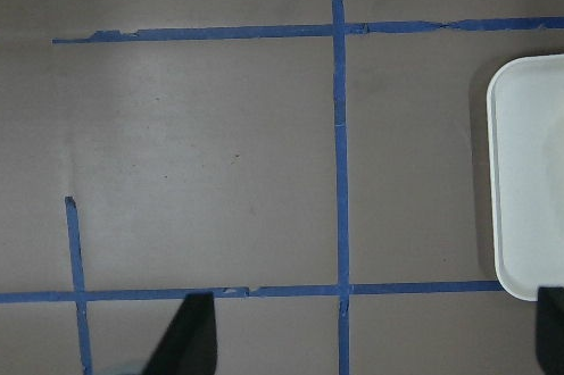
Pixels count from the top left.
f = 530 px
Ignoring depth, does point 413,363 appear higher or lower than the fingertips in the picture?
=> lower
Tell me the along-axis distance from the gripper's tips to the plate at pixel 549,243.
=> 0.310 metres
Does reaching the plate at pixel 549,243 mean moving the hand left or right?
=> right
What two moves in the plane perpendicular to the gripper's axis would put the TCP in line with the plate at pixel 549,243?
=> right 0.181 metres, then down 0.094 metres
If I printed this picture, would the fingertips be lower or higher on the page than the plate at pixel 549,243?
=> lower
